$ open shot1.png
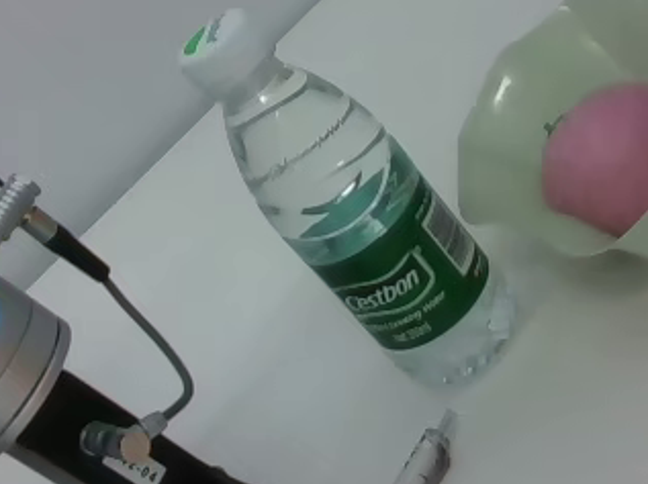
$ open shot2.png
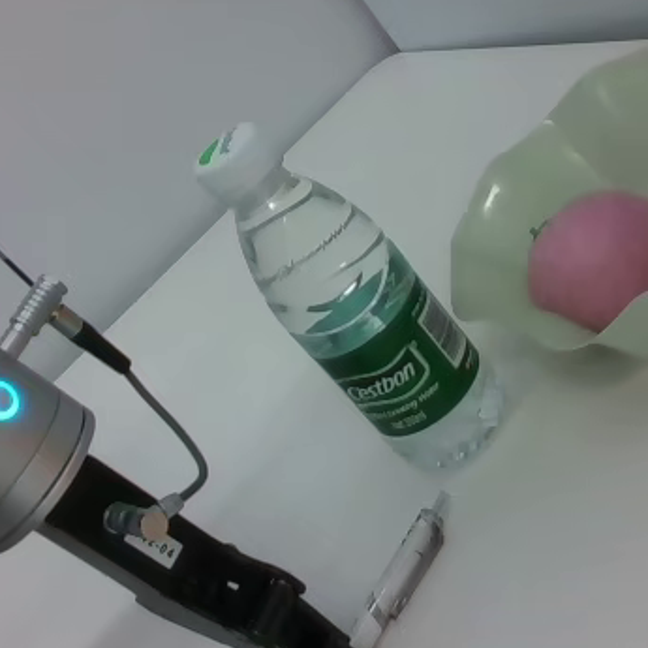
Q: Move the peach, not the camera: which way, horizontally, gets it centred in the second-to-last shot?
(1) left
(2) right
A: (1) left
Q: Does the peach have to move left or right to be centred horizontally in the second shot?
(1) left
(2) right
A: (1) left
